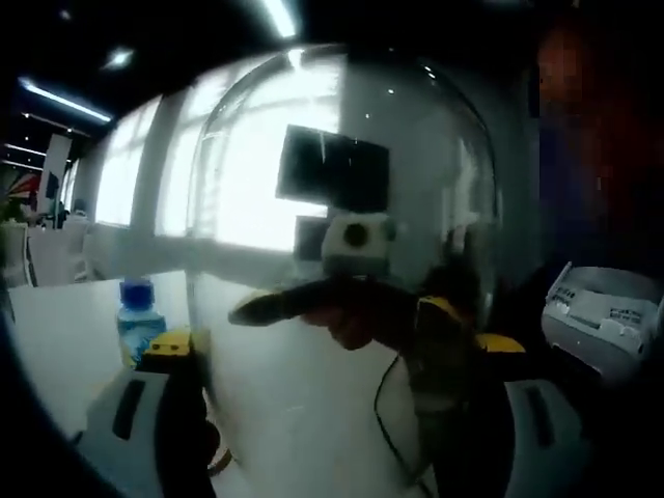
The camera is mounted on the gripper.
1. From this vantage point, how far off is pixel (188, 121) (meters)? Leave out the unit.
1.630
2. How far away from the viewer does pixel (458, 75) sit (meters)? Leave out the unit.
1.250
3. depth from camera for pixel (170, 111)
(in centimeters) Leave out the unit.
167.3
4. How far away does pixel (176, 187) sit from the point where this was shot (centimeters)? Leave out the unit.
160.1
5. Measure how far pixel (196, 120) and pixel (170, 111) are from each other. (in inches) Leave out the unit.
25.0
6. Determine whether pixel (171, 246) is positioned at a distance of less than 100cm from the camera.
No
